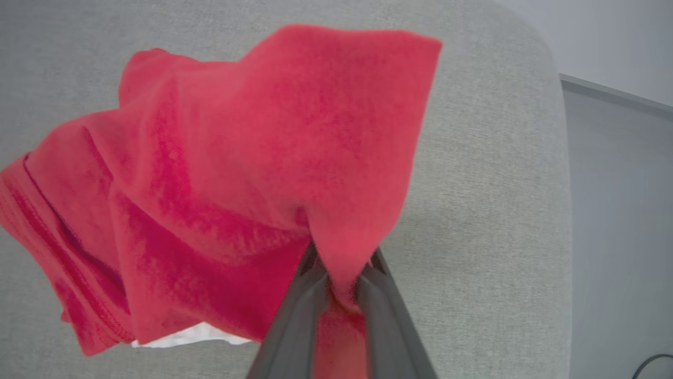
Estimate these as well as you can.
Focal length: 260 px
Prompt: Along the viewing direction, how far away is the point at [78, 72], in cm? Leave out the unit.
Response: 19.6

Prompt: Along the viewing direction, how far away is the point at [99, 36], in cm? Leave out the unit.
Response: 20.9

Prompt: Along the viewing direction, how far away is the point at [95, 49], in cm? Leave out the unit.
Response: 20.4

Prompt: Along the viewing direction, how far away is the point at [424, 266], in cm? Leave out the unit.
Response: 19.8

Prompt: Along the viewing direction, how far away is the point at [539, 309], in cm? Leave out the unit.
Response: 20.7

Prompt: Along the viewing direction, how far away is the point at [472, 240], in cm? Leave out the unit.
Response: 21.1

